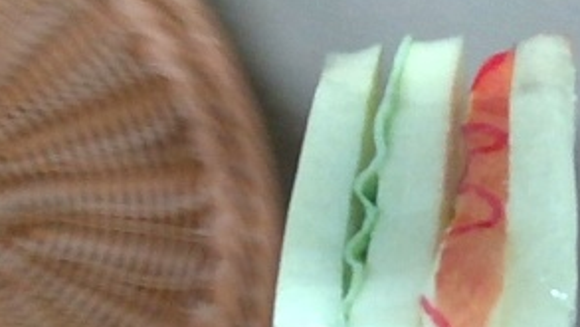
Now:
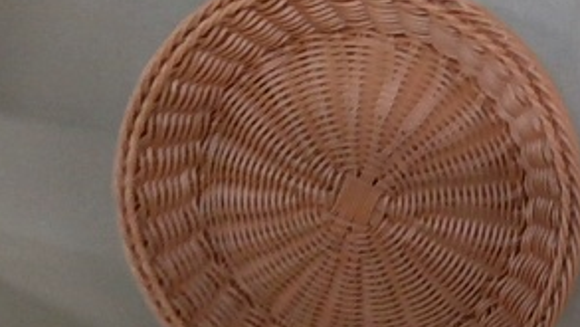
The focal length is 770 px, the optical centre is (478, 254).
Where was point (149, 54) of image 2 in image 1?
out of view
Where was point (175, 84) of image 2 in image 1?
out of view
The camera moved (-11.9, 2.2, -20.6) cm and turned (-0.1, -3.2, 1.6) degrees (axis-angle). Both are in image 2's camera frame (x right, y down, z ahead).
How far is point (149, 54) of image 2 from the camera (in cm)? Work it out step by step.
Match in image 1: out of view, so can't triangulate
Depth ≈ 50.5 cm
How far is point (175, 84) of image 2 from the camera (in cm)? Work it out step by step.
Match in image 1: out of view, so can't triangulate
Depth ≈ 46.5 cm
